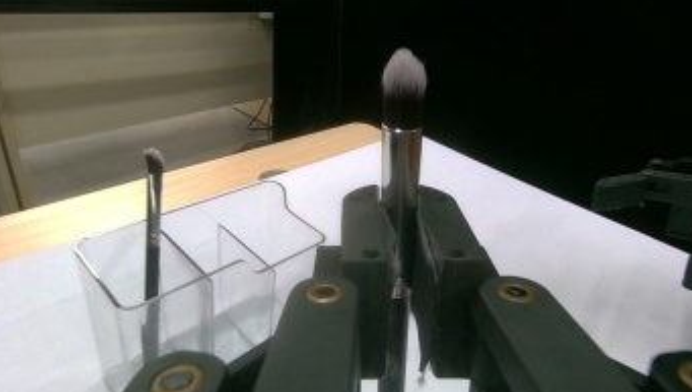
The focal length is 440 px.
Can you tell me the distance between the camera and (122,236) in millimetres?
239

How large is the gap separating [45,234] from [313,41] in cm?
115.5

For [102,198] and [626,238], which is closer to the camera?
[102,198]

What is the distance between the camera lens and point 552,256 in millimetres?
451

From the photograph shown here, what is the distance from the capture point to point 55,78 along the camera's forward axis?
1280mm

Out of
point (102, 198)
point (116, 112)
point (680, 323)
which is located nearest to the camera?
point (680, 323)

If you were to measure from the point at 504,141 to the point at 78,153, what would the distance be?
1.53 m

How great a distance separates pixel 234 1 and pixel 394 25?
1.492 feet

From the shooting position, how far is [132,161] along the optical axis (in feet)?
5.65

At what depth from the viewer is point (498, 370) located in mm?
69

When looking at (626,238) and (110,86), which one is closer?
(626,238)

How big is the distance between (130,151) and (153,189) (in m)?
1.72

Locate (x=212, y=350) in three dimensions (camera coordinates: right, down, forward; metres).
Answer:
(-0.074, 0.085, 0.243)

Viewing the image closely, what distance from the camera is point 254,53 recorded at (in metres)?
1.79

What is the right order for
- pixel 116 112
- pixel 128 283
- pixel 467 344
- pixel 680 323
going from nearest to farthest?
pixel 467 344, pixel 128 283, pixel 680 323, pixel 116 112

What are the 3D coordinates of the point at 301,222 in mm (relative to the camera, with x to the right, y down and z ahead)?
(-30, 18, 295)

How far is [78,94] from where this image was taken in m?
1.35

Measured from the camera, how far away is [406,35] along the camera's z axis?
1.26m

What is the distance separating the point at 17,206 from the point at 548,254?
1506 millimetres

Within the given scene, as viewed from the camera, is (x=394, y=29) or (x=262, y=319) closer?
(x=262, y=319)

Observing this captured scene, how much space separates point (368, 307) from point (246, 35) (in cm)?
180.9

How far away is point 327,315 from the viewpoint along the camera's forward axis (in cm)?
6.4

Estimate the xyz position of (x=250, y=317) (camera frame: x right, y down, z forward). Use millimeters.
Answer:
(-55, 71, 258)
